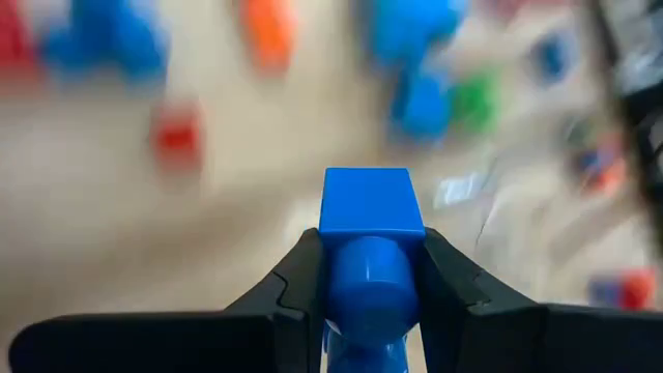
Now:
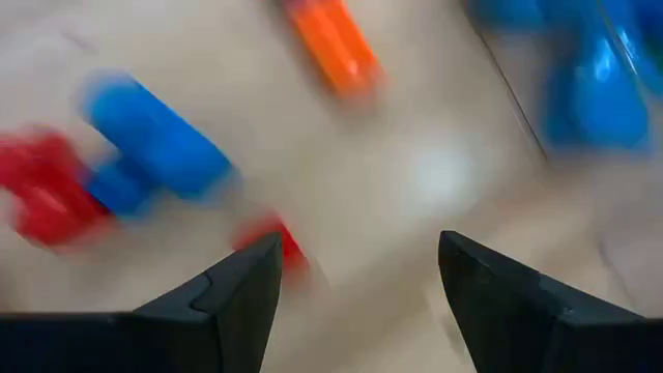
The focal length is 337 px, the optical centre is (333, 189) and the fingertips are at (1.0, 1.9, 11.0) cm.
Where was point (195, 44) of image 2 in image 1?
out of view
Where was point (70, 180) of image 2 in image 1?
[21, 24]
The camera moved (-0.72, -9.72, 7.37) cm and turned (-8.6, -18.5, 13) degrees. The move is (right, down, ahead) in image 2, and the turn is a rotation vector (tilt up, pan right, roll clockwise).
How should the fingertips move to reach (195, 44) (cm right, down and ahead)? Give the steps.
Match in image 1: out of view, so can't triangulate
Depth by eye ≈ 21.1 cm
Right of the camera ≈ -8.8 cm
Down from the camera ≈ -9.2 cm
Offset = (right, down, depth) - fingertips = (-8.8, -9.2, 21.1) - (1.0, 1.9, 11.0) = (-9.8, -11.1, 10.1) cm
Between the fingers? no
